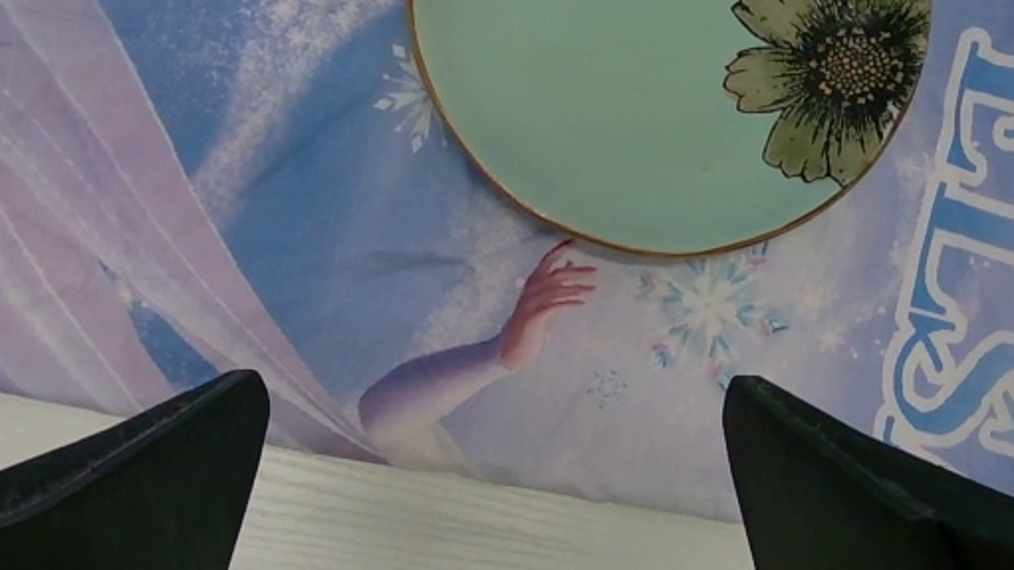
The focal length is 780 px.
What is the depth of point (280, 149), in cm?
28.4
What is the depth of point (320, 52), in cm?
28.4
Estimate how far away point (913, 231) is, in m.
0.312
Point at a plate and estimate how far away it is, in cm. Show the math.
Position in the image: (671, 8)
Edges: (413, 33), (927, 33)
Size in the image = 927 - 413 = 514 px
Actual size ≈ 19.5 cm
Distance from the camera = focal length * actual size / size in the image = 780 * 19.5 / 514 = 29.6 cm
